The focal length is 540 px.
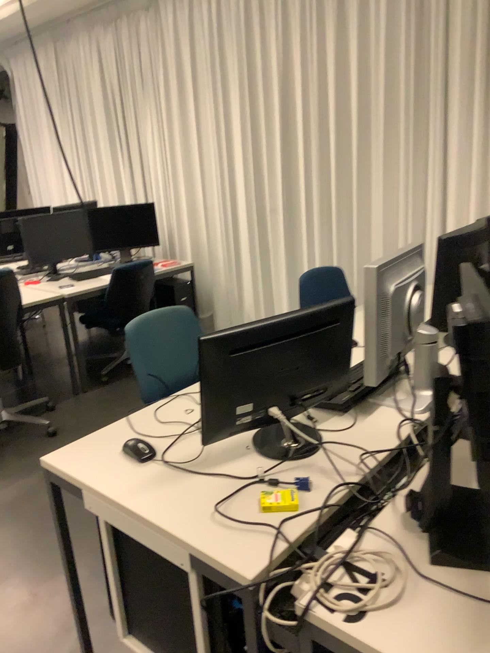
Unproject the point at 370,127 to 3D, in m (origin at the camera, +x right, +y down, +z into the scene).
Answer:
(0.79, -1.20, 3.38)

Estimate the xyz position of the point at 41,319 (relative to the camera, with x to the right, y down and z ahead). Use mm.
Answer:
(-1486, -3, 3967)

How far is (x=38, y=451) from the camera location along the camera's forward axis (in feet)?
10.2

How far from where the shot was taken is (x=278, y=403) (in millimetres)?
1461

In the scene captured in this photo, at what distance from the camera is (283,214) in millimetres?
4012

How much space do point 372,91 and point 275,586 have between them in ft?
9.92

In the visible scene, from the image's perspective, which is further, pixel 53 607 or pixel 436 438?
pixel 53 607

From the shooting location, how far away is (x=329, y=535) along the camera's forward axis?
1.23 metres

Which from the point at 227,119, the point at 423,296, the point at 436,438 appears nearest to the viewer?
the point at 436,438

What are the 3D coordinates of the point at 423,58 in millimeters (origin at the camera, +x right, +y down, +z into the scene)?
(1017, -1476, 3068)

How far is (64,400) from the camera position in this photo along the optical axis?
3773 millimetres

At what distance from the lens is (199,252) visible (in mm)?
4715

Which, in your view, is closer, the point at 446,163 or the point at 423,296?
the point at 423,296

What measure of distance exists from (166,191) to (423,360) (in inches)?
139

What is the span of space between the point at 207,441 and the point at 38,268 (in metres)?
3.25

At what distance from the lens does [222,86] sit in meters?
4.10

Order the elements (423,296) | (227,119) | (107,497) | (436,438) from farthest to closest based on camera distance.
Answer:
(227,119) > (423,296) > (107,497) > (436,438)

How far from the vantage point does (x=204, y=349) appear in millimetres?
1300

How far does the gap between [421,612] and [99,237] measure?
399cm

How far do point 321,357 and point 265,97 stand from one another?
2897mm

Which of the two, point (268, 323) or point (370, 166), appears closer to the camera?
point (268, 323)

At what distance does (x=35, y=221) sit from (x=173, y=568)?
3.37 m

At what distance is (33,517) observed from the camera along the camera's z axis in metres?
2.50
